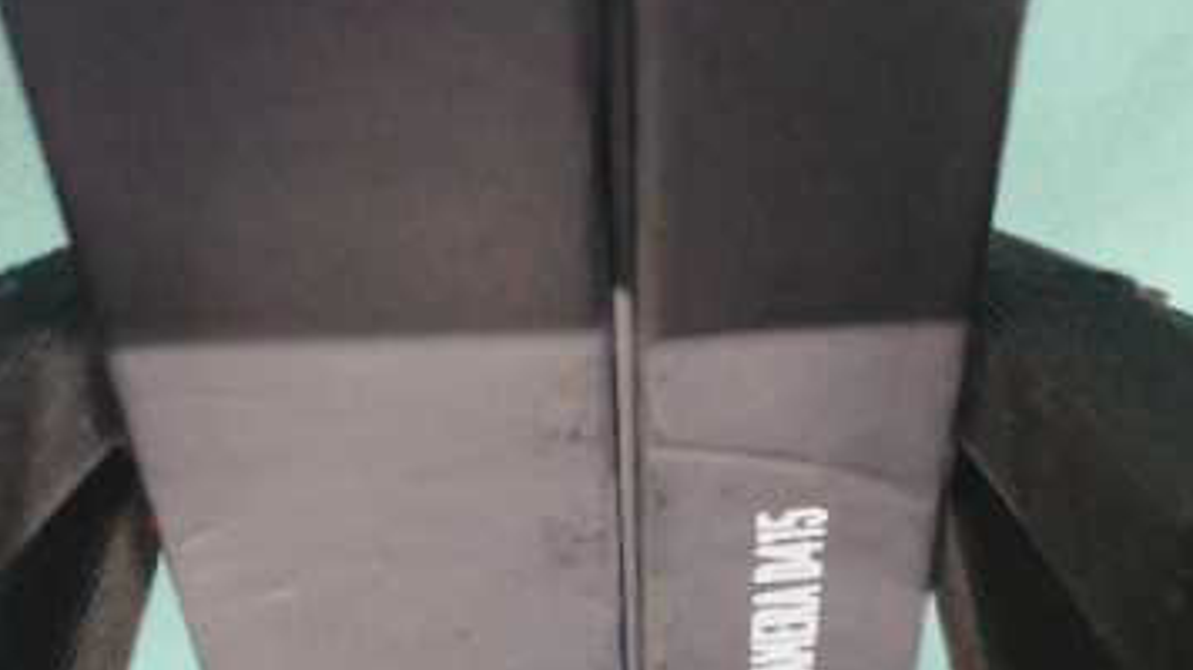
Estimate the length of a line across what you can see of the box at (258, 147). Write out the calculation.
True size ≈ 3.0 cm
Opposite edges: (48, 154), (604, 137)
Size in pixels = sqrt((604 - 48)^2 + (154 - 137)^2) = 556 px
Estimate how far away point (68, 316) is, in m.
0.134
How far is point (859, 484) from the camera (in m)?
0.136
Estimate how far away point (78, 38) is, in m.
0.108
